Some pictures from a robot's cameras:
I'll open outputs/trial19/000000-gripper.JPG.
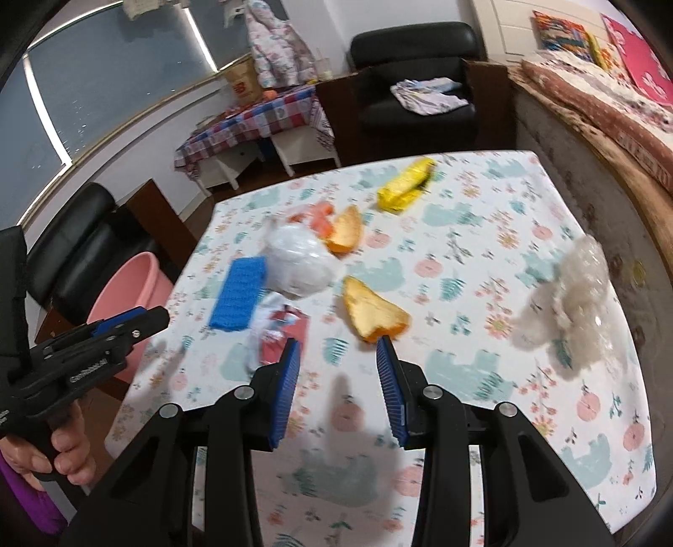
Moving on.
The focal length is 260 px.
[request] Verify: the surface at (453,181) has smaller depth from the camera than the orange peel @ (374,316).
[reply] no
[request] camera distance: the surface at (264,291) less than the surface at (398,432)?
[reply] no
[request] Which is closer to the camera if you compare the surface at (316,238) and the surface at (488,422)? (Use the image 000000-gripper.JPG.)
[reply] the surface at (488,422)
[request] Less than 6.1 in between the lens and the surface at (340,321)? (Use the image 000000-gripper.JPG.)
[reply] no
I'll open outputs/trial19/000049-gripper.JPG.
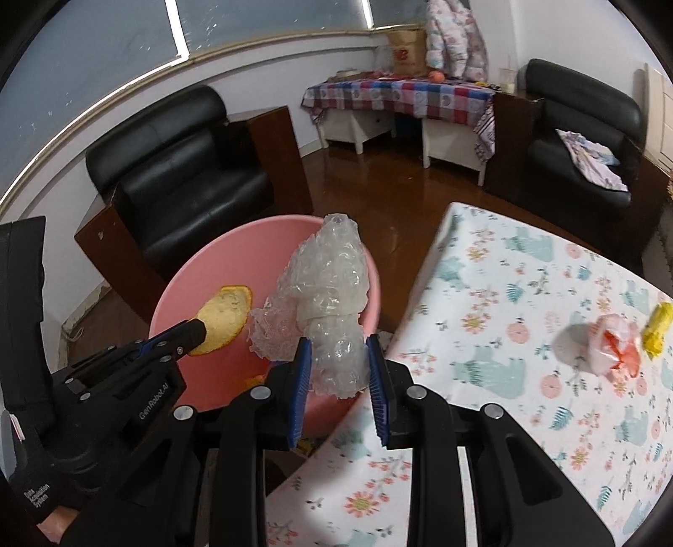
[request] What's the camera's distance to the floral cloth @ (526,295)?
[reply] 8.0 in
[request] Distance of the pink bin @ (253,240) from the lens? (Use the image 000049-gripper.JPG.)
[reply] 11.6 in
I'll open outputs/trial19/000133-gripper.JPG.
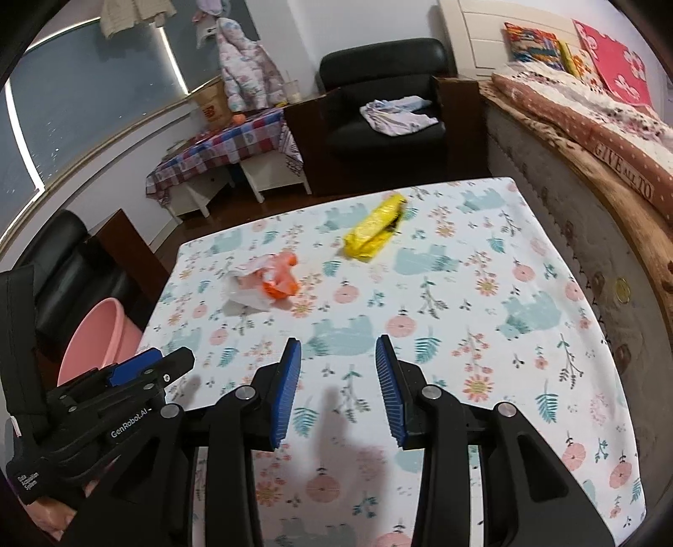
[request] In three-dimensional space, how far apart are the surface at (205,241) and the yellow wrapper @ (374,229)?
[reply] 10.7 in
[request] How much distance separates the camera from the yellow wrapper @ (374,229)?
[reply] 10.4 in
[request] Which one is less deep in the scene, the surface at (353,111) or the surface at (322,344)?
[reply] the surface at (322,344)
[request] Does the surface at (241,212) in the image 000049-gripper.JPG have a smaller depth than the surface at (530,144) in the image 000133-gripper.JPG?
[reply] no
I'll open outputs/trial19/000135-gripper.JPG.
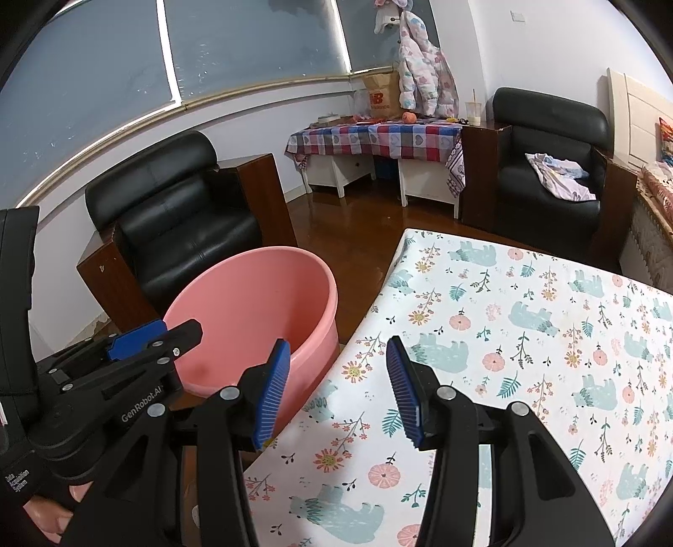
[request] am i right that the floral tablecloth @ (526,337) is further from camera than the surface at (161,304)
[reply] no
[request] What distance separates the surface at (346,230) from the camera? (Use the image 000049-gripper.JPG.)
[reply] 5.4 in
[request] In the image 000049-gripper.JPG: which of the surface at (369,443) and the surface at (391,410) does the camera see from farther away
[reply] the surface at (369,443)
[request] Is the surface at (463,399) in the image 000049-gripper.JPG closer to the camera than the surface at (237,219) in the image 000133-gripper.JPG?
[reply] yes
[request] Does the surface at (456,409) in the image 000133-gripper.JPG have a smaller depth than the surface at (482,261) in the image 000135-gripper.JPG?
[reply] yes
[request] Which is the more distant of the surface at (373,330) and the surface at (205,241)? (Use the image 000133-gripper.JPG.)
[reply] the surface at (205,241)
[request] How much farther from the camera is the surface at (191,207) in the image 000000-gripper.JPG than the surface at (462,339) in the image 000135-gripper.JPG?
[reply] 64.1 in
